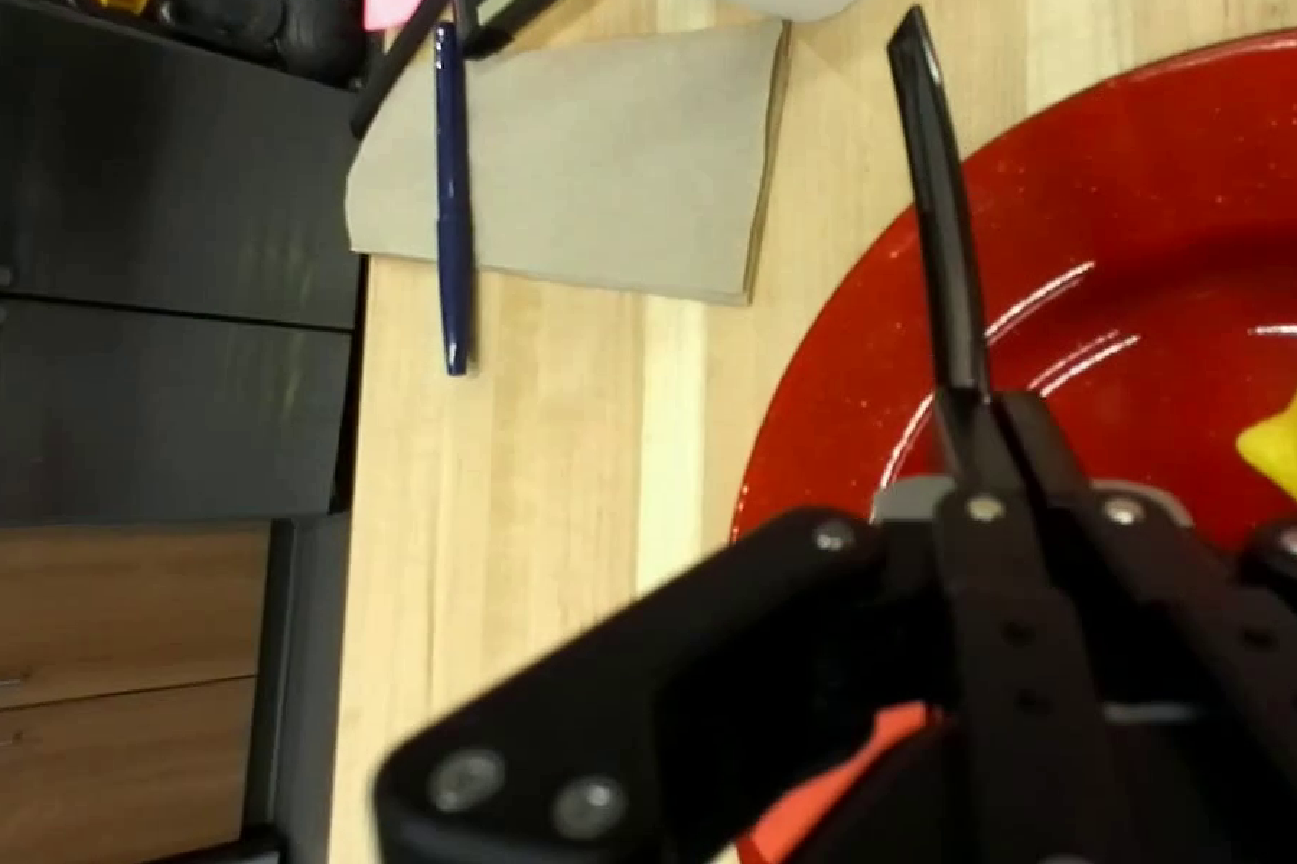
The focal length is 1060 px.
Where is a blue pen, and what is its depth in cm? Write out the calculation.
Position in the image: (449, 61)
Edges: (448, 23), (459, 373)
Span in the image = sqrt((459 - 448)^2 + (373 - 23)^2) = 350 px
Actual span: about 14.0 cm
Distance = focal length * actual span / span in the image = 1060 * 14.0 / 350 = 42.4 cm
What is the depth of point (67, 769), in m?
2.009
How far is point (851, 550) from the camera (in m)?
0.115
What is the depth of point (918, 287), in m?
0.242
